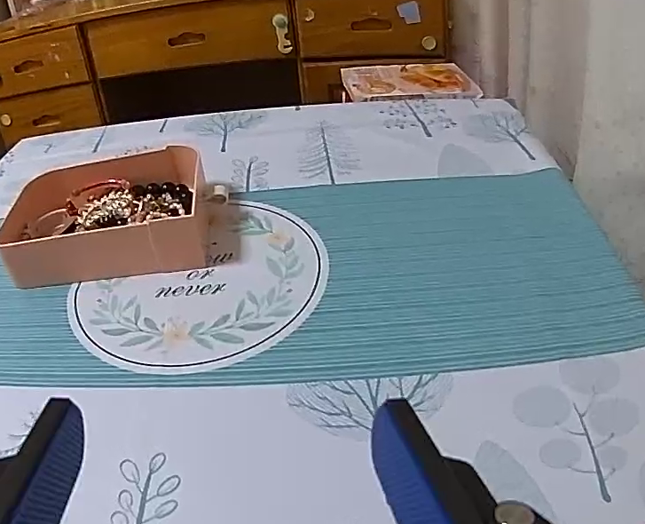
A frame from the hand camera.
> Q: distance between the surface at 292,245 and the surface at 246,152? [metres] No need to be exact.
~0.18 m
> Tell me the distance from the viewpoint to the surface at 451,267. [metres] No need to be exact.
~0.40 m
> I'd like to know the distance between the surface at 17,17 and the surface at 538,154. [metres] No need to be exact.
~1.38 m
